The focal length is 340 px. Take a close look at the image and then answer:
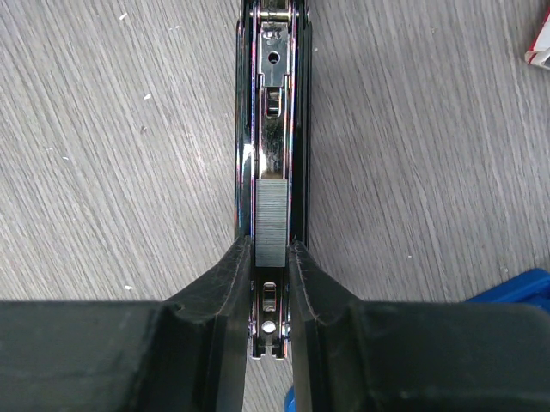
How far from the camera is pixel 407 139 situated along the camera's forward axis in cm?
15.4

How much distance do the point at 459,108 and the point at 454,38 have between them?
0.099 feet

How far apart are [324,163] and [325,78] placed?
38mm

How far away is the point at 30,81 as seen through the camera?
152mm

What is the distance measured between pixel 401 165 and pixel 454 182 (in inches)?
1.05

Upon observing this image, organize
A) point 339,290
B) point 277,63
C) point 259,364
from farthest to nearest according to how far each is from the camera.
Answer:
point 259,364, point 277,63, point 339,290

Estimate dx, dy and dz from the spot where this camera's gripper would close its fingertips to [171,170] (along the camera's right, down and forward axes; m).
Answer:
(-0.047, -0.035, 0.010)

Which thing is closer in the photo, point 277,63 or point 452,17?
point 277,63

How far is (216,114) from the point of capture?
15.3 cm

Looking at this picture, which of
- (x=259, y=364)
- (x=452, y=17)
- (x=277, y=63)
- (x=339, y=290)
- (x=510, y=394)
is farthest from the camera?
(x=259, y=364)

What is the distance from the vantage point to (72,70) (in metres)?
0.15

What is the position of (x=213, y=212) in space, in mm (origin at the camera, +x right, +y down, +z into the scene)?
(-30, 3, 163)

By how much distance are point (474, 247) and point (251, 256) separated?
0.374 feet

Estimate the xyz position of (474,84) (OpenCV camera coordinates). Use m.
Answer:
(0.089, -0.054, 0.149)

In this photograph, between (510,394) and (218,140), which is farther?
(218,140)

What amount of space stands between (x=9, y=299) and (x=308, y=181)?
6.59 inches

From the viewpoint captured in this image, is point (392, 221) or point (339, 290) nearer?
point (339, 290)

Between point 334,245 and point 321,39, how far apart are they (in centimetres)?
9.5

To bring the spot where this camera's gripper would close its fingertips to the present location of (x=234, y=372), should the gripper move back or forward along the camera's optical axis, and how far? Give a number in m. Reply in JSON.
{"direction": "back", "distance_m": 0.076}

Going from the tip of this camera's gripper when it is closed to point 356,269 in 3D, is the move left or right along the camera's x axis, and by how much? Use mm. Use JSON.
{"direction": "right", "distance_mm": 43}

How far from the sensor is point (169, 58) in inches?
5.86

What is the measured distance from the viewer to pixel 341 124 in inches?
6.03

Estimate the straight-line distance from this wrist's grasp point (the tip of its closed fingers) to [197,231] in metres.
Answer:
0.04

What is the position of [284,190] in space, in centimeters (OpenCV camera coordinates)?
(0.3, -0.6, 13.1)

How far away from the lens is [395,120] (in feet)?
0.50

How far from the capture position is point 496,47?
5.73 inches

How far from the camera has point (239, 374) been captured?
8.3 cm
